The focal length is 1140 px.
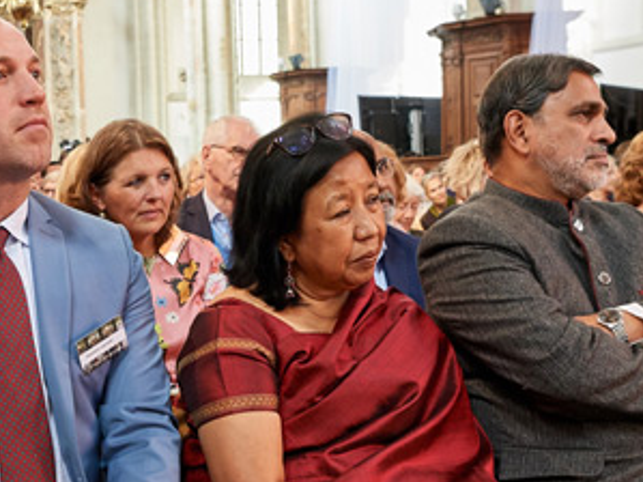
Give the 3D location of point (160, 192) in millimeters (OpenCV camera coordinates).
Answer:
(-488, -147, 3434)

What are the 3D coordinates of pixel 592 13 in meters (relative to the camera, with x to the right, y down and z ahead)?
(3.92, -3.33, 17.48)

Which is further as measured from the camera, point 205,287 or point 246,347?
point 205,287

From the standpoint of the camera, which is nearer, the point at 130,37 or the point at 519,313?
the point at 519,313

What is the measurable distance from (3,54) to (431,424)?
110 cm

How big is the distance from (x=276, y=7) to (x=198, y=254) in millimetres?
18975

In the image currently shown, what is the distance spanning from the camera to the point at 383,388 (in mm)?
2214

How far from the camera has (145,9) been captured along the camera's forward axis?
2082 cm

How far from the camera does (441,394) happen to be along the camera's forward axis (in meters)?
2.30

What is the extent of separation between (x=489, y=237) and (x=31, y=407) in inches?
40.8

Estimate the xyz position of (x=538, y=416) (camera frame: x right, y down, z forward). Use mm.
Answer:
(453, 370, 2505)

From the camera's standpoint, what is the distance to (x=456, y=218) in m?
2.58

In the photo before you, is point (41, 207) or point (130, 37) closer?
point (41, 207)

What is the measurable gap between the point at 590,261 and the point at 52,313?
4.06 feet

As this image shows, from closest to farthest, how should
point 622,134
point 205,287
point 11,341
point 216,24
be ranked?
1. point 11,341
2. point 205,287
3. point 622,134
4. point 216,24

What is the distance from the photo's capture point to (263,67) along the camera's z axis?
72.7 feet

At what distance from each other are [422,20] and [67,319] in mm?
12949

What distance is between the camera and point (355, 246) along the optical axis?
226 cm

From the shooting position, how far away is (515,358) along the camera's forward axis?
94.9 inches

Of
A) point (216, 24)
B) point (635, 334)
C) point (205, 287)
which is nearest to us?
point (635, 334)

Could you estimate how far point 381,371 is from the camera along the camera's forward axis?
2.23 meters

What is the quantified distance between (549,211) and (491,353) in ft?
1.34

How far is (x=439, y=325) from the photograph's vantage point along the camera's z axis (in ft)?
8.49
